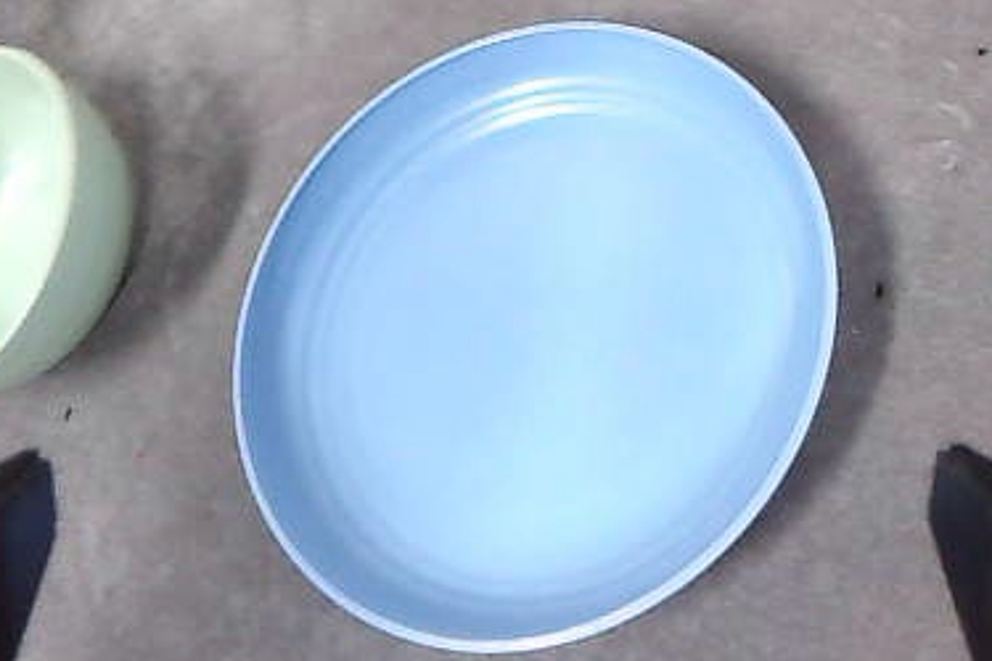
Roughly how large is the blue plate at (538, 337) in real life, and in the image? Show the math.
Actual span ≈ 19.6 cm
Edge pixels: (535, 27), (535, 649)
Span in pixels = 649 - 27 = 622 px
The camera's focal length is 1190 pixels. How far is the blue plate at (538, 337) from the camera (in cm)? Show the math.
Depth = focal length · actual span / span in pixels = 1190 · 19.6 / 622 = 37.5 cm
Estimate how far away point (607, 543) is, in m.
0.34
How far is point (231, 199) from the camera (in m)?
0.46
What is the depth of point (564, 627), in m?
0.31
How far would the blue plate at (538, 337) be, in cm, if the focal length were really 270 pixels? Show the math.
Depth = focal length · actual span / span in pixels = 270 · 19.6 / 622 = 8.5 cm
